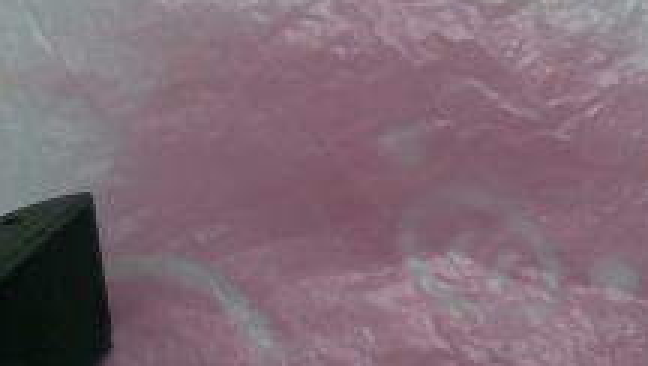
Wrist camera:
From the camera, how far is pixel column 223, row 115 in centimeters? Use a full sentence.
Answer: The estimated depth of pixel column 223, row 115 from the camera is 11.6 cm.
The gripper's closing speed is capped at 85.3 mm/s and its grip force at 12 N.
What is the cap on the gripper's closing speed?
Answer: 85.3 mm/s
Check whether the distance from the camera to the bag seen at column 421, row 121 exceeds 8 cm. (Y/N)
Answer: Y
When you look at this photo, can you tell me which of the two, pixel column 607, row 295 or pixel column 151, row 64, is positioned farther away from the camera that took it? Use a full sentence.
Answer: Comparing pixel column 607, row 295 with pixel column 151, row 64, the object at greater depth is pixel column 151, row 64.
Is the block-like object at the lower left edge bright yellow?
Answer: No, it's black or very dark.
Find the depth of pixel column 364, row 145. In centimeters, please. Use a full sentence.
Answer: From the lens, pixel column 364, row 145 is about 11.2 cm away.
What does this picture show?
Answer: It shows a close-up of wrinkled pink and whitish plastic with pale ring and dot markings, and a dark angular piece at the lower left.
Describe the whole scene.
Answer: A crinkled, shiny plastic film fills most of the view, looking pink over much of its area and pale grey toward the upper left. Whitish curved lines, a ring shape and some pale spots show on the pink area. A dark, angular object juts in at the lower left.
